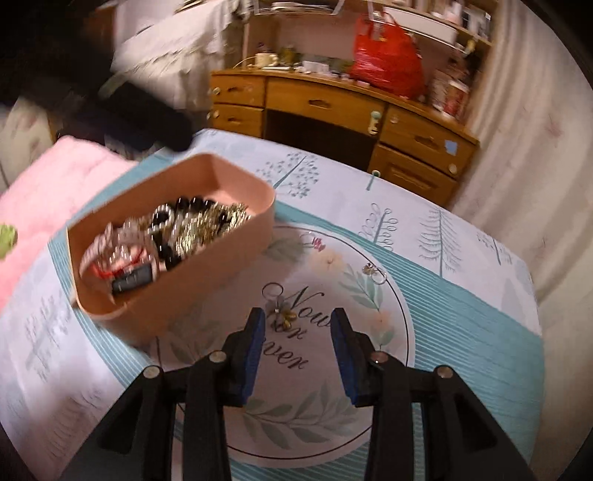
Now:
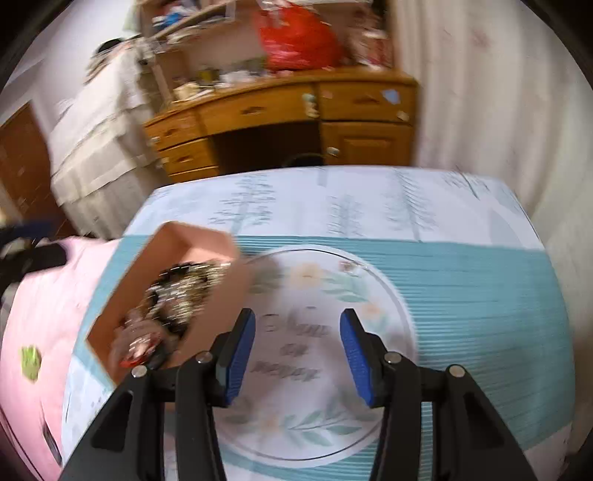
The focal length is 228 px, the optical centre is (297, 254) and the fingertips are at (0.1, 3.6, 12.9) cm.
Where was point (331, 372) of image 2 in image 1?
[324, 367]
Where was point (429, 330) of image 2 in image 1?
[426, 362]
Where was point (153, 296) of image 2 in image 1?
[161, 216]
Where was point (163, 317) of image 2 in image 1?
[161, 240]
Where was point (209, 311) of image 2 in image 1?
[211, 254]
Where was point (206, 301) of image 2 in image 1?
[213, 244]
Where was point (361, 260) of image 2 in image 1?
[384, 270]
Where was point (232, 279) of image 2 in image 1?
[251, 233]
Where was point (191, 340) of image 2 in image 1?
[178, 277]
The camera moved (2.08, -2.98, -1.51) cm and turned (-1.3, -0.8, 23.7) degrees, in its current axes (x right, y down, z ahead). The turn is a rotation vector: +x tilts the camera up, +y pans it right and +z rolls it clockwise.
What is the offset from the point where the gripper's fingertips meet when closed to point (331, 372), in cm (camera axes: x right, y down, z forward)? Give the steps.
Match in image 1: (324, 367)
Lens distortion: too large to triangulate
Depth ~ 15.7 cm
Right of the camera ~ 2.6 cm
Down from the camera ~ 9.1 cm
Offset = (right, down, depth) - fingertips = (2.6, 9.1, 15.7) - (0.1, 3.6, 12.9) = (2.5, 5.5, 2.8) cm
Between the fingers? no
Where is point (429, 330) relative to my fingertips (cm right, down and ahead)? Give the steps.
Match in image 1: (426, 362)
Lens distortion: too large to triangulate
Depth ~ 16.0 cm
Right of the camera ~ 11.1 cm
Down from the camera ~ 6.5 cm
Offset = (right, down, depth) - fingertips = (11.1, 6.5, 16.0) - (0.1, 3.6, 12.9) = (11.0, 2.9, 3.1) cm
Between the fingers? no
